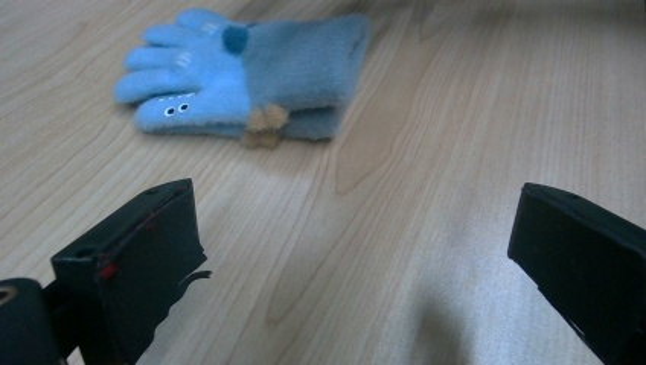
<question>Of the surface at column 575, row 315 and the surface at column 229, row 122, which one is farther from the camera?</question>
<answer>the surface at column 229, row 122</answer>
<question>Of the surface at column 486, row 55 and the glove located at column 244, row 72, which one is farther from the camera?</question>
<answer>the surface at column 486, row 55</answer>
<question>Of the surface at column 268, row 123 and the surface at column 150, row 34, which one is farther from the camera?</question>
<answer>the surface at column 150, row 34</answer>
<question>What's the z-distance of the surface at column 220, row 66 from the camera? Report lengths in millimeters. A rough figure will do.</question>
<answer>163 mm</answer>
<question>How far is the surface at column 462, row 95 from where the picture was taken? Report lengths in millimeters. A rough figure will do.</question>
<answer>176 mm</answer>
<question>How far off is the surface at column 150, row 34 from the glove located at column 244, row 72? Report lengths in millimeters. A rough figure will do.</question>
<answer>72 mm</answer>
